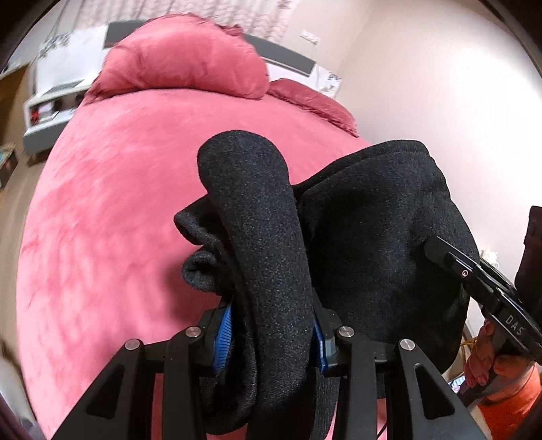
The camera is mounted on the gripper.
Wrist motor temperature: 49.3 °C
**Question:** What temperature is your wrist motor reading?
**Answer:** 49.3 °C

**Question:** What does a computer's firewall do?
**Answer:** It filters network traffic to block unwanted connections.

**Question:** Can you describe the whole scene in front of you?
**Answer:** I'm in a bedroom, facing a bed with a pink cover and pillows in a similar colour at the far end. My gripper's black fingers are at a dark piece of fabric that is bunched up over the bed. On the right, a person's hand is next to another black gripper-like tool, which also seems to be at the fabric.

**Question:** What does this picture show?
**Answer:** It shows dark fabric being handled with black grippers above a bed with a pink cover.

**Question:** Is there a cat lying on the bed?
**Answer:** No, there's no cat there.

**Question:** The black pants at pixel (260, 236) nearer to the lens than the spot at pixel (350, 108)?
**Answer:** Yep.

